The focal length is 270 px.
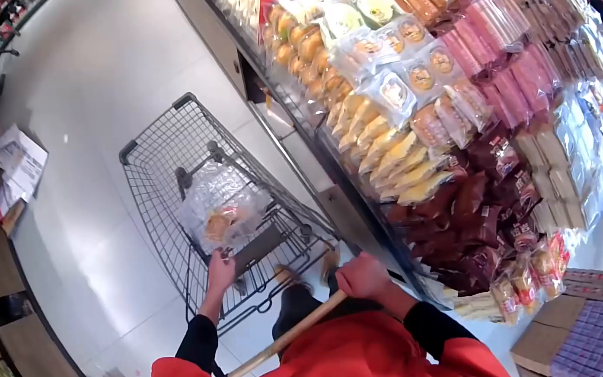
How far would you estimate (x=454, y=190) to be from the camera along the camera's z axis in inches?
20.80

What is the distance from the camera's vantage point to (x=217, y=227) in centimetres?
98.0

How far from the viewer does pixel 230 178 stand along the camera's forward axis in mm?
1084

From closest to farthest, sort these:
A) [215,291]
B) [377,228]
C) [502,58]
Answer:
1. [502,58]
2. [215,291]
3. [377,228]

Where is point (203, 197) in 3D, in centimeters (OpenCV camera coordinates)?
(-41.3, 3.7, 107.3)

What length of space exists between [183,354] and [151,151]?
82.3 cm

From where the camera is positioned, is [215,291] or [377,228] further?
[377,228]

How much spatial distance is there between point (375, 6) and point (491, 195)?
51.1cm

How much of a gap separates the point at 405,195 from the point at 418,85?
0.245m

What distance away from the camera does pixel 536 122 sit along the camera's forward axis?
1.241 ft

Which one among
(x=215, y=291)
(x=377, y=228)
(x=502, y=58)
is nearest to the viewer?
(x=502, y=58)

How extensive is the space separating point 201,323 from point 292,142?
4.011 feet

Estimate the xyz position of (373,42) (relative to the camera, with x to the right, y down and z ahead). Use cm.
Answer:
(13.4, -28.0, 44.0)

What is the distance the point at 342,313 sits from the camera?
1.894 feet

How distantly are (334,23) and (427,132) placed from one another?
29.3 centimetres

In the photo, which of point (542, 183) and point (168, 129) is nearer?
point (542, 183)

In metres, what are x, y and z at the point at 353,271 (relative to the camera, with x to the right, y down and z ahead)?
(0.116, 0.187, 0.572)

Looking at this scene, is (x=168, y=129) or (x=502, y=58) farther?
(x=168, y=129)

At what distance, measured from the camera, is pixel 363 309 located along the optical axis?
0.582 meters

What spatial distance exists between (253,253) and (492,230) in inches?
26.44

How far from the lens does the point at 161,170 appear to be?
104.1cm

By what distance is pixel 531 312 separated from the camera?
18.88 inches

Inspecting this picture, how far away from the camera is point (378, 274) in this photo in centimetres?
56.7
